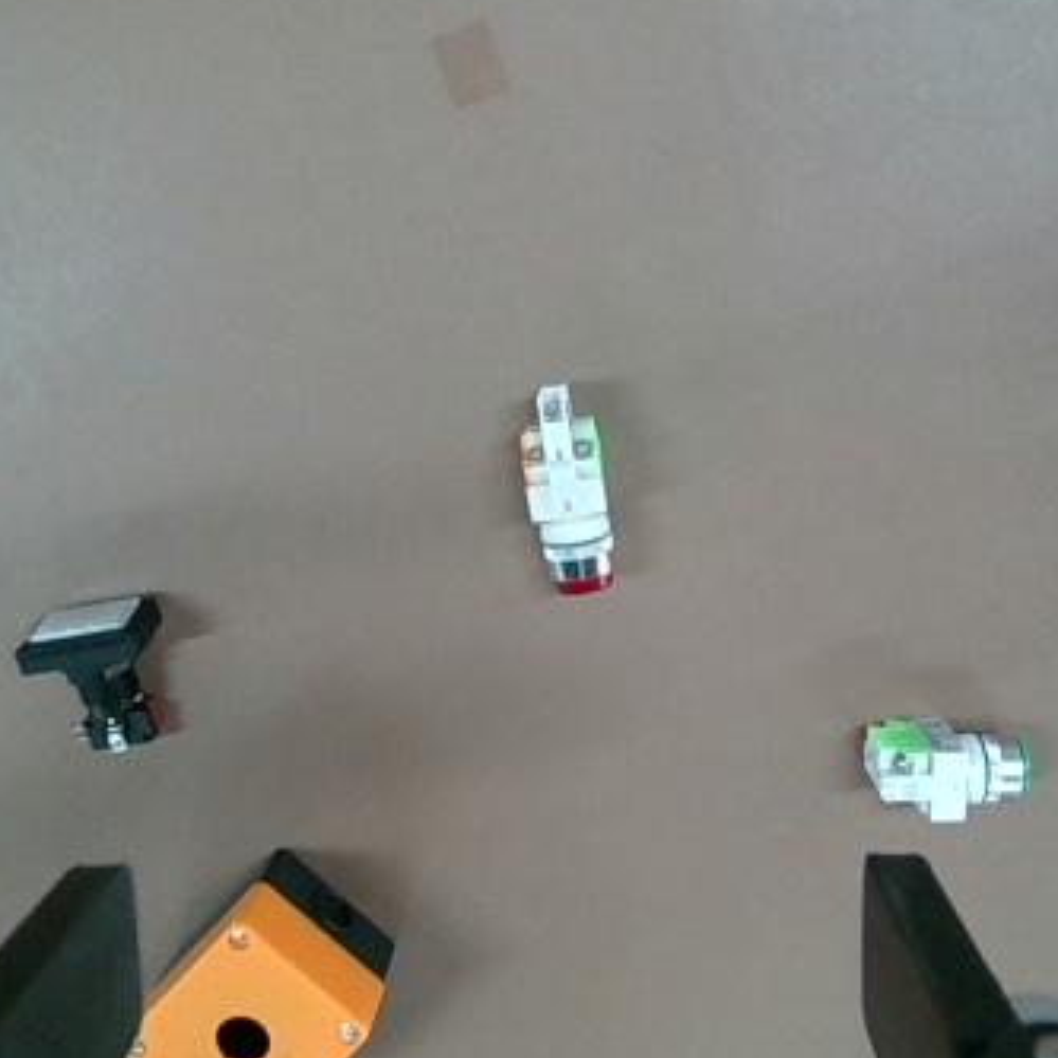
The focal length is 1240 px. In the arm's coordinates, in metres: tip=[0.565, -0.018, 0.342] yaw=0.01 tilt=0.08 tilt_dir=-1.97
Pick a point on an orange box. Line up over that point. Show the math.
Orange box: pixel (268, 1005)
Spot straight below the gripper: (584, 452)
Gap right in the image ~ -0.130 m
Gap up in the image ~ -0.215 m
Image right, in the arm's axes = (cos(yaw), sin(yaw)) = (cos(0.01), sin(0.01)) = (1.000, 0.010)
Image up, in the arm's axes = (-sin(yaw), cos(yaw)) = (-0.010, 1.000)
Move = gap right * image right + gap up * image up = -0.130 * (1.000, 0.010) + (-0.215) * (-0.010, 1.000) = (-0.128, -0.216) m
Goal = tip + move = (0.565, -0.018) + (-0.128, -0.216) = (0.437, -0.234) m
Length of the move = sqrt((-0.128)**2 + (-0.216)**2) = 0.251 m
Already lined up (within 0.02 m)? 0.251 >= 0.02, so no
